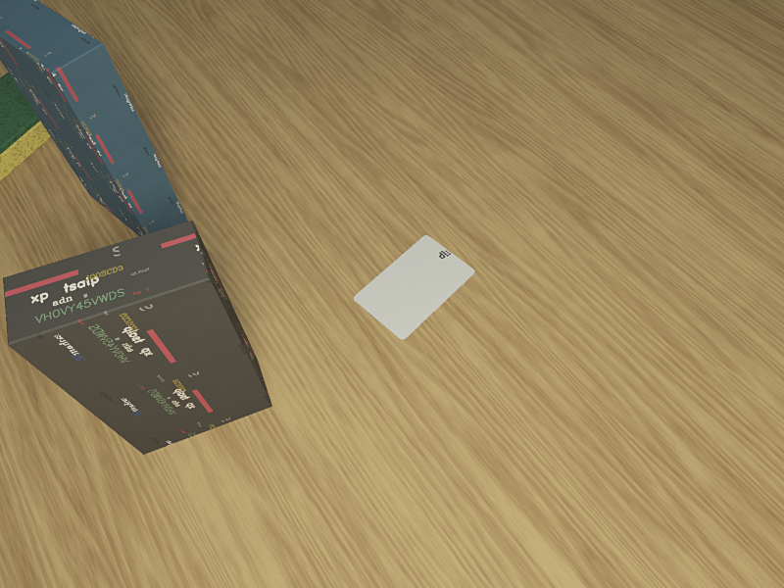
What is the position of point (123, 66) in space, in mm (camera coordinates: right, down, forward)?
(-276, -234, 612)

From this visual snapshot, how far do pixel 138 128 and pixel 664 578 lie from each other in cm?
44.6

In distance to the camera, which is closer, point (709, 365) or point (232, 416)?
point (232, 416)

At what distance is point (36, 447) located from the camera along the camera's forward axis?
40.4cm

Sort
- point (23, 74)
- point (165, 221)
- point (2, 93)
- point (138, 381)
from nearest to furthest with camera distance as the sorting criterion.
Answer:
point (138, 381) < point (23, 74) < point (165, 221) < point (2, 93)

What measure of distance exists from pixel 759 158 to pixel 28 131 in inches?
25.98

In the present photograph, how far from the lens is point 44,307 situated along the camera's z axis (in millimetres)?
269

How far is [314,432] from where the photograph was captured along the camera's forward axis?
408mm

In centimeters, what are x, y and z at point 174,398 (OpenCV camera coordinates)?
(-12.9, 6.2, 35.5)

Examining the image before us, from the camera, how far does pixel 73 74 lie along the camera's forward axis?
1.154 ft

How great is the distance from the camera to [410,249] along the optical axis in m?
0.487

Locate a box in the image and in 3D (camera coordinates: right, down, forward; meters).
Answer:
(139, 337), at (-0.124, 0.021, 0.293)

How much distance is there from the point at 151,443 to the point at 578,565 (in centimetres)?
28.2

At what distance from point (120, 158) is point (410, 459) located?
28.6 cm

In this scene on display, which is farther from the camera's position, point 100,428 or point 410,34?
point 410,34

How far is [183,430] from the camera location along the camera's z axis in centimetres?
39.4

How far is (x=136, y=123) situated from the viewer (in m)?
0.406

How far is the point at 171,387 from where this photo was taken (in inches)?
13.51
